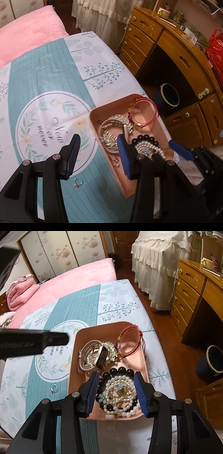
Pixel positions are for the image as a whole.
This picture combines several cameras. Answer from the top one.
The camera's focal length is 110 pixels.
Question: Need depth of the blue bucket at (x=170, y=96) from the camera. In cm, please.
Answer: 96.0 cm

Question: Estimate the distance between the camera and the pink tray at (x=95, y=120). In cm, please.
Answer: 21.4 cm

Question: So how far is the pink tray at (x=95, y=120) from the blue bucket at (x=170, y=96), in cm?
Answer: 99.5 cm

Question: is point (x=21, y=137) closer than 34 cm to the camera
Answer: Yes

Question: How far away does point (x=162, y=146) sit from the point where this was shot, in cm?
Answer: 21.6 cm

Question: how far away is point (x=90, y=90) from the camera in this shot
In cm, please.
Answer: 25.0 cm

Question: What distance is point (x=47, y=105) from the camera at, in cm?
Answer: 21.6 cm

